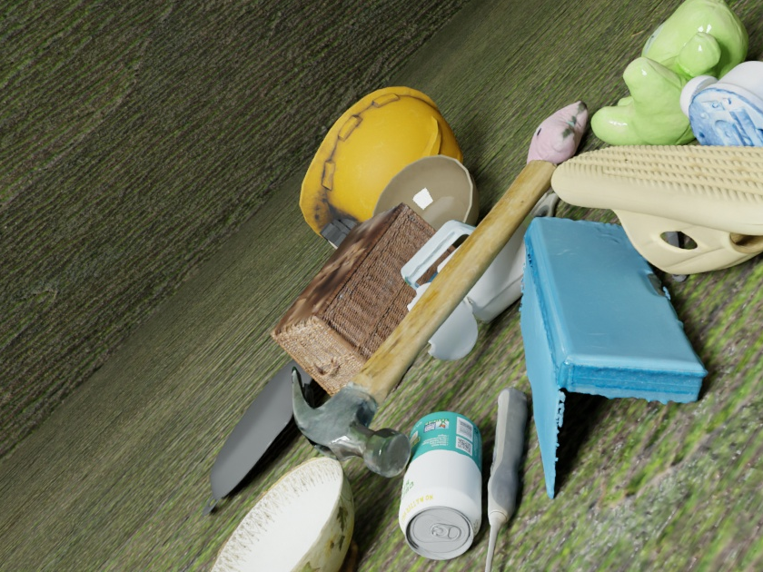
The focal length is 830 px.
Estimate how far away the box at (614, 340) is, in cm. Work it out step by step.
Edge pixels: (616, 225), (550, 497)
Actual size: about 20.5 cm
Size in the image = sqrt((616 - 550)^2 + (497 - 225)^2) = 280 px
Depth = focal length * actual size / size in the image = 830 * 20.5 / 280 = 60.8 cm
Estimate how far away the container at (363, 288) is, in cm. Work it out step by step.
Edge pixels: (424, 219), (301, 368)
Actual size: about 21.0 cm
Size in the image = sqrt((424 - 301)^2 + (368 - 219)^2) = 193 px
Depth = focal length * actual size / size in the image = 830 * 21.0 / 193 = 90.3 cm
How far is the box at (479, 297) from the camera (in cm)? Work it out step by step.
Edge pixels: (525, 231), (429, 340)
Actual size: about 13.3 cm
Size in the image = sqrt((525 - 429)^2 + (340 - 231)^2) = 145 px
Depth = focal length * actual size / size in the image = 830 * 13.3 / 145 = 76.1 cm
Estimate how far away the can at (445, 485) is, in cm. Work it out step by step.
Edge pixels: (440, 412), (439, 560)
Actual size: about 10.4 cm
Size in the image = sqrt((440 - 439)^2 + (560 - 412)^2) = 148 px
Depth = focal length * actual size / size in the image = 830 * 10.4 / 148 = 58.3 cm
